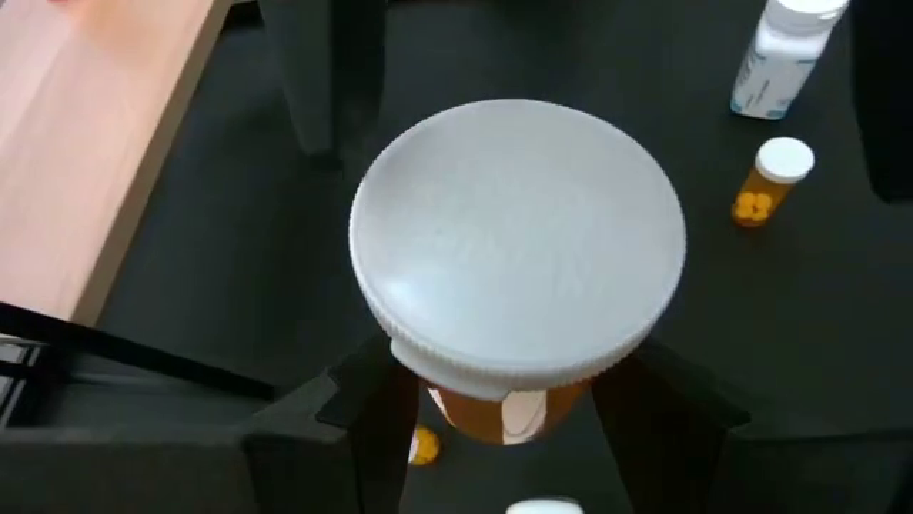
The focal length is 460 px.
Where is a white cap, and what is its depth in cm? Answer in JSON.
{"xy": [518, 223], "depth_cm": 6.4}
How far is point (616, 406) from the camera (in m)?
0.088
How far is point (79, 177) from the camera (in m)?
0.239
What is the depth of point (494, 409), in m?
0.074
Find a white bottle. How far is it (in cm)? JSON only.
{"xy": [796, 22], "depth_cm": 26.9}
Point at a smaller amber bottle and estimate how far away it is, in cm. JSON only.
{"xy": [785, 159], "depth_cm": 25.1}
